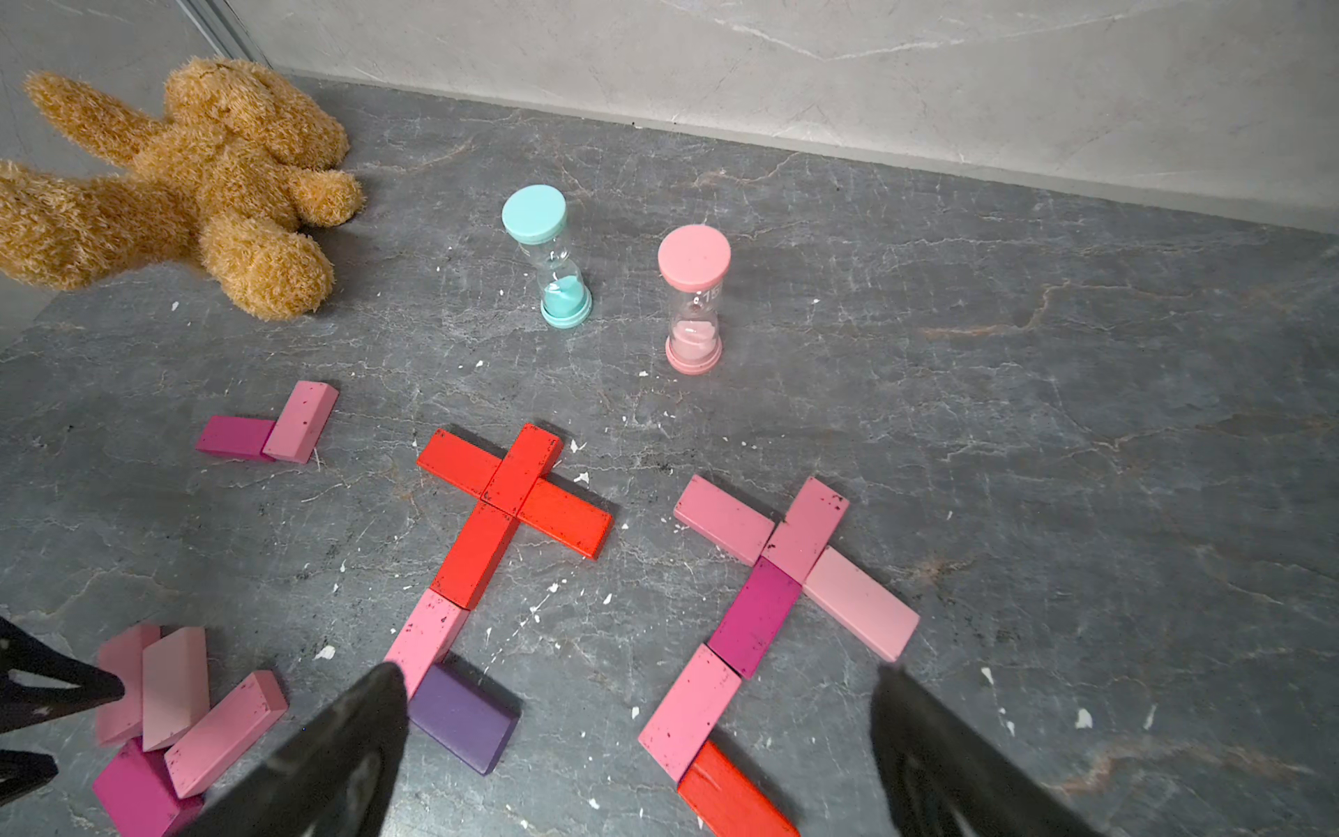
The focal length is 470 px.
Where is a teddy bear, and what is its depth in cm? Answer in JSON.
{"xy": [230, 178], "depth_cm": 41.9}
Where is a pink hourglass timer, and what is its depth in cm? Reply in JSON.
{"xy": [694, 248], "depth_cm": 28.5}
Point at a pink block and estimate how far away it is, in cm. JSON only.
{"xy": [244, 716], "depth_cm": 28.6}
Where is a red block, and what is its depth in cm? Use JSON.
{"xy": [467, 570], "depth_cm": 30.4}
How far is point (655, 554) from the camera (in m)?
0.310
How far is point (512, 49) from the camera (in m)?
0.516
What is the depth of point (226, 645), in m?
0.315
